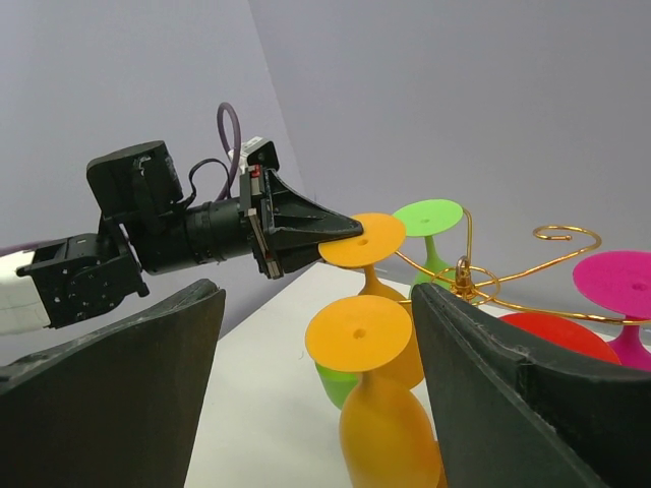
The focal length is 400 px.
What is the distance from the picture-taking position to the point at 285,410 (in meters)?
0.66

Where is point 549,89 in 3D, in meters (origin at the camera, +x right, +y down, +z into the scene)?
(0.317, -0.211, 0.553)

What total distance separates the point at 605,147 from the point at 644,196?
0.09 metres

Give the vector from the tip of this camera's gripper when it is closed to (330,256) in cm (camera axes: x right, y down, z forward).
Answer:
(0.9, -0.6, 18.3)

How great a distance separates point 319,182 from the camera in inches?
38.42

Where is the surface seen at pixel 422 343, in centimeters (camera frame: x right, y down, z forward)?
(3.5, 3.6, 13.9)

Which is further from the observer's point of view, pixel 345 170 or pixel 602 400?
pixel 345 170

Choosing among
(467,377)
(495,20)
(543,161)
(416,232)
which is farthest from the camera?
(543,161)

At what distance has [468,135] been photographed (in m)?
0.67

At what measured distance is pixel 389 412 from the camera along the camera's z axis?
11.64 inches

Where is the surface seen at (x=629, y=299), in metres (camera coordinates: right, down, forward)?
(0.195, 0.037, 0.251)

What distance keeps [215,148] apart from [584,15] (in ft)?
2.13

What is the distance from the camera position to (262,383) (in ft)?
2.39

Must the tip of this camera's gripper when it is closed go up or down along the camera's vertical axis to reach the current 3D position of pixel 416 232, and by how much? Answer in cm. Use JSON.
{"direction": "up", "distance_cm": 2.7}

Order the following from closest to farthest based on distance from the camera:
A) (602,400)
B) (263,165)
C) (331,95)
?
(602,400) → (263,165) → (331,95)

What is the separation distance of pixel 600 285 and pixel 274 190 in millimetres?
278

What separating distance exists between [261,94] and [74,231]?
1.557 ft

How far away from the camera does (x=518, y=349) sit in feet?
0.27

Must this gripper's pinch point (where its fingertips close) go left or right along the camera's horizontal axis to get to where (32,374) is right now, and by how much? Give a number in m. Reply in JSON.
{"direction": "left", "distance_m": 0.042}

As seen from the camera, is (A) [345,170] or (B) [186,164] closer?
(B) [186,164]

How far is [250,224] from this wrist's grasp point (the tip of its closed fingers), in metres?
0.20

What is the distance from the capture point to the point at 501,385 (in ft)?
0.26

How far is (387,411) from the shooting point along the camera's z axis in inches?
11.65

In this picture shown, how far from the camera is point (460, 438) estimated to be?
0.10 meters

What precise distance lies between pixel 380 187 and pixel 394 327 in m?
0.61

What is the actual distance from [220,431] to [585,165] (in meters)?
0.70
